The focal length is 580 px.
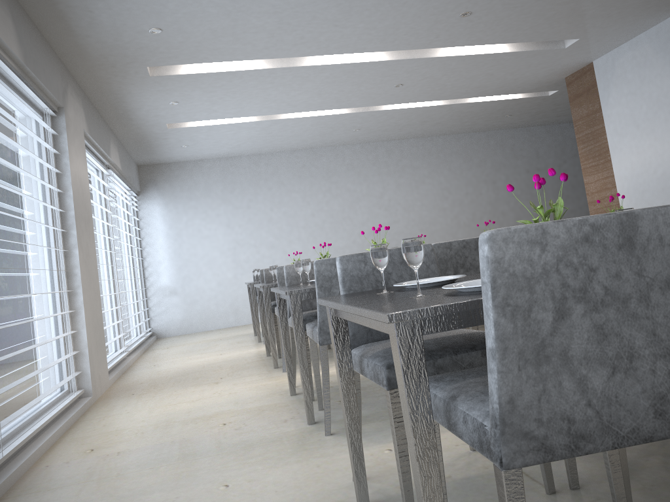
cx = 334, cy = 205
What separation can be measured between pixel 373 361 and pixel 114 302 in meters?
4.99

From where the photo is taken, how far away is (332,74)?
5536 millimetres

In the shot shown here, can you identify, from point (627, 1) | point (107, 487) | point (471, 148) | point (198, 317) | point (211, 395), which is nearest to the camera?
point (107, 487)

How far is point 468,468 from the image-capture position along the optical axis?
1.93 metres

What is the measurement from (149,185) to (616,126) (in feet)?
20.2

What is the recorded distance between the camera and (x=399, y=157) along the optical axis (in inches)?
363

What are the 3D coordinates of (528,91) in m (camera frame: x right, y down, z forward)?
(2.45, -1.44, 7.30)

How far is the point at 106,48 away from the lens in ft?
13.8

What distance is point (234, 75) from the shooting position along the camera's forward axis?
5.17m

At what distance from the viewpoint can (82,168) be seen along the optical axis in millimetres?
4597

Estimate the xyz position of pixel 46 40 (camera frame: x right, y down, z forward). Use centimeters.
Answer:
(-196, -112, 392)

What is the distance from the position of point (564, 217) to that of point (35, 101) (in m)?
8.30

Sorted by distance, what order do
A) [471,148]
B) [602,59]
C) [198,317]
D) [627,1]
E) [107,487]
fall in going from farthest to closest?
[471,148] → [198,317] → [602,59] → [627,1] → [107,487]

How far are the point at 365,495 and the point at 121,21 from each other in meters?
3.31

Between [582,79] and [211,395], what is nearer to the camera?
[211,395]

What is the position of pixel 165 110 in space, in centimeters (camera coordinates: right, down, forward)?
(-173, -97, 590)

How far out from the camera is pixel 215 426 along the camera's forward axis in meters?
2.93

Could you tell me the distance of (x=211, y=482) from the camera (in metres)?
2.14

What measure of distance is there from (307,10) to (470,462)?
10.3 ft

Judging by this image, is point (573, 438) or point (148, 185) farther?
point (148, 185)

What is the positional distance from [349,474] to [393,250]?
80 cm

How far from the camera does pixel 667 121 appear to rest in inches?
214

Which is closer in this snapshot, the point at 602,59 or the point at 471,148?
the point at 602,59
